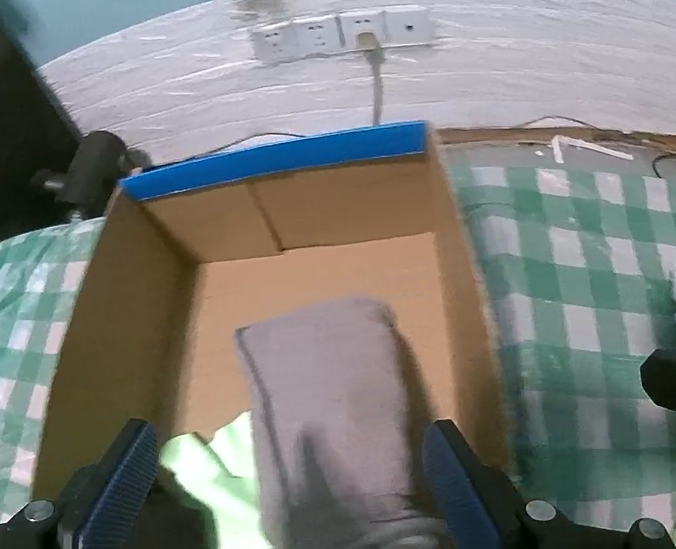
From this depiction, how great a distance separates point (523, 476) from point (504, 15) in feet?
2.62

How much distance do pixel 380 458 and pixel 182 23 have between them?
845mm

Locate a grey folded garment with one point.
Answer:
(331, 411)

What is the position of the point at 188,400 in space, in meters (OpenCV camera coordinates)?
(-0.113, 0.095, 0.299)

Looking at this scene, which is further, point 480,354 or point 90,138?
point 90,138

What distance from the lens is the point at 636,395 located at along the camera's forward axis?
247 mm

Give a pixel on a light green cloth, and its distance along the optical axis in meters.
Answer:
(220, 467), 0.257 meters

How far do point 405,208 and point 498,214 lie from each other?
0.257 ft

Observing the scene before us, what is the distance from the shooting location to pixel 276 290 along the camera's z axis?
0.34 m

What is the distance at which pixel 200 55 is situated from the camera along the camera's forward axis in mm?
764

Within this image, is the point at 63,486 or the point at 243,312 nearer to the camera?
the point at 63,486

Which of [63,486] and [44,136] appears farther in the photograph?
[44,136]

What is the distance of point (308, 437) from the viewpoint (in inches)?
7.86

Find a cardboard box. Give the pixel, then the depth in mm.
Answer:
(145, 287), 307 mm

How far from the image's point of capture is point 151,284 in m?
0.31

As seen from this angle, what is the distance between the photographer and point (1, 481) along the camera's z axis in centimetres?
27.6

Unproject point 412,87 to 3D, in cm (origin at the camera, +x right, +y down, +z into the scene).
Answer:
(16.4, -39.7, 83.7)

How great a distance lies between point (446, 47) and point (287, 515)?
845mm

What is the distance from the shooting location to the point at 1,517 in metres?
0.25

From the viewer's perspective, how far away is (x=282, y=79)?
32.47 inches
